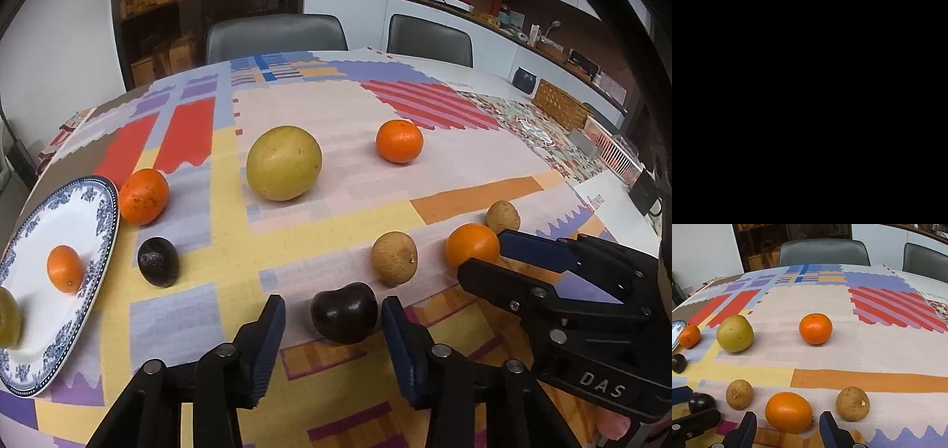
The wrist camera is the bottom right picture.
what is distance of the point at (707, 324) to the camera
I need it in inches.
11.5 in
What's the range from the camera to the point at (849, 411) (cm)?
11.5 cm
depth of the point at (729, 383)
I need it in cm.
16.5 cm
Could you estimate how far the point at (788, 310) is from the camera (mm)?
292 mm
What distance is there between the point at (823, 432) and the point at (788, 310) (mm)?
231 mm
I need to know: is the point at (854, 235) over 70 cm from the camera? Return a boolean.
true
